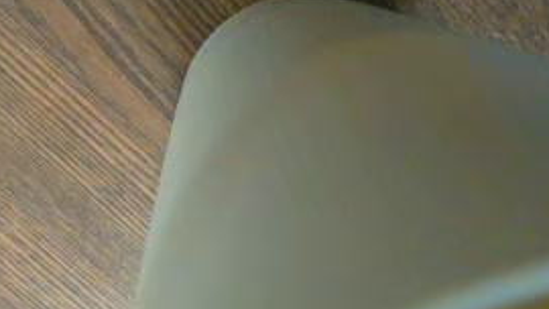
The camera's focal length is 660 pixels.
The camera sees the surface at (137, 70) at a depth of 199 mm.
The camera sees the surface at (82, 269) at a depth of 217 mm.
The camera sees the surface at (68, 242) at a depth of 213 mm.
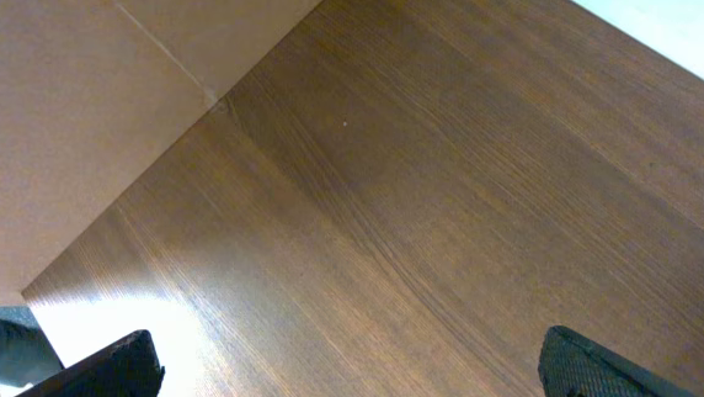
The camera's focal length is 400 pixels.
The camera sees the surface at (351, 388) at a depth of 444 mm.
The camera sees the surface at (394, 43) at a depth of 553 mm.
The camera sees the surface at (529, 174) at a depth of 472 mm.
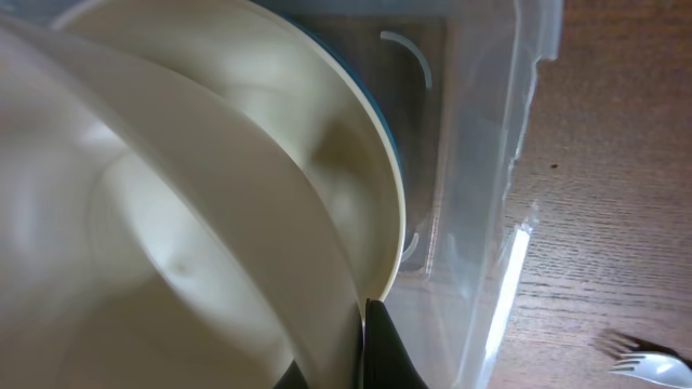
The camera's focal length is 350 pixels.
The camera sees the surface at (114, 304) at a depth of 147 mm.
The camera sees the surface at (584, 339) at a depth of 243 mm.
The camera sees the surface at (609, 112) at a depth of 186 mm.
